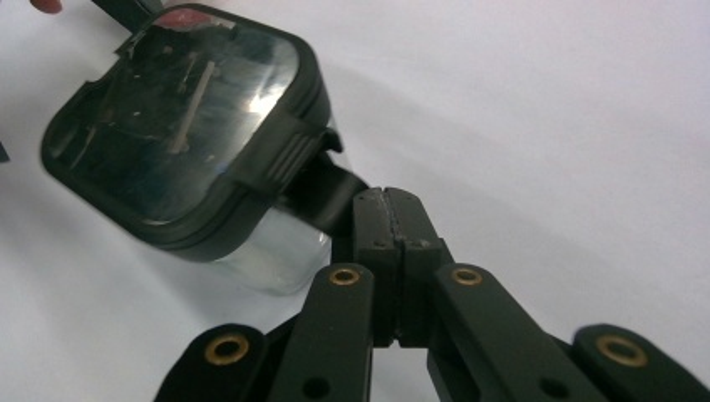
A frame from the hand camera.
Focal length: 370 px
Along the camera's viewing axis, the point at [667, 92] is 17.6 centimeters out.
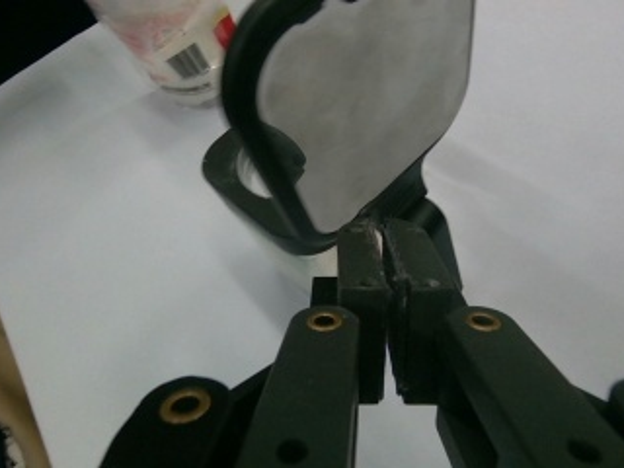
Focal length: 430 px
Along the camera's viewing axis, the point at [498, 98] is 25.4 centimeters out.
